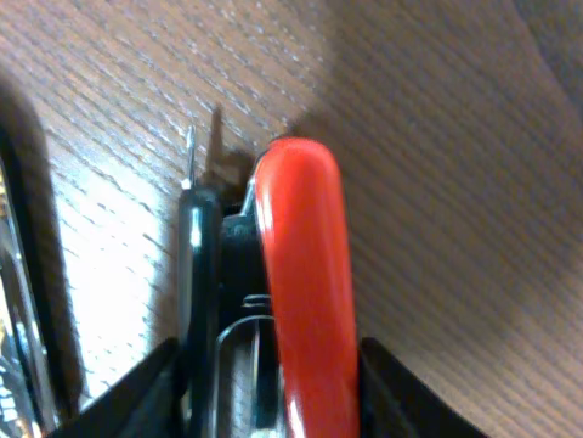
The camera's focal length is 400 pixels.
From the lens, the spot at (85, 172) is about 8.8 cm away.
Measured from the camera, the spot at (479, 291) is 10.6 cm away.
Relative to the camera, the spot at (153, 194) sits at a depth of 9.1 cm.
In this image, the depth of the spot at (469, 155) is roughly 9.9 cm.
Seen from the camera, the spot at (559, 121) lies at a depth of 10.1 cm.
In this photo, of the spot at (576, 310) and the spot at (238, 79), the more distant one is the spot at (576, 310).
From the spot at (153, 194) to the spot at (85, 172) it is 1.6 cm.
